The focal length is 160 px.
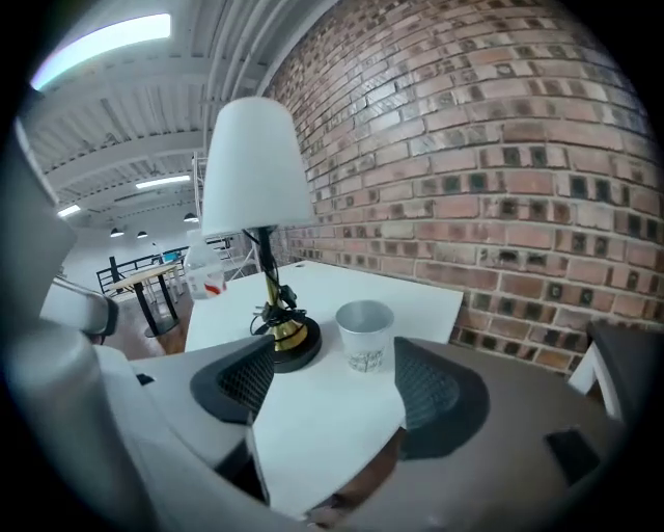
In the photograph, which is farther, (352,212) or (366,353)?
(352,212)

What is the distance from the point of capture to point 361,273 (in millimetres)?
599

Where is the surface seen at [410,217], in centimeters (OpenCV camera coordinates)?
(22.6, -13.5, 42.7)

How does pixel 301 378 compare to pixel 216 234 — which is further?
pixel 301 378

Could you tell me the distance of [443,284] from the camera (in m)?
0.39

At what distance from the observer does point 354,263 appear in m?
0.65

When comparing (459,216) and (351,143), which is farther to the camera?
(351,143)

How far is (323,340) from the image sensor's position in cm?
26.9

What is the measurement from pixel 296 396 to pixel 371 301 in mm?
165

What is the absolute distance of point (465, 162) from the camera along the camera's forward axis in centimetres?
27.2

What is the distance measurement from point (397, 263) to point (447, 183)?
0.917 feet

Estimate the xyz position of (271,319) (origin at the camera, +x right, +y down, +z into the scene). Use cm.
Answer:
(-9.7, 8.7, 22.3)

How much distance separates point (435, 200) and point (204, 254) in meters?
0.53

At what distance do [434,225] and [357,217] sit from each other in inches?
11.06

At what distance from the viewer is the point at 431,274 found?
0.42m

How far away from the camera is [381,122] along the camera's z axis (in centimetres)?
39.5

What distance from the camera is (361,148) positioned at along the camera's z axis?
481mm

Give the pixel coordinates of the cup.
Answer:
[366, 333]
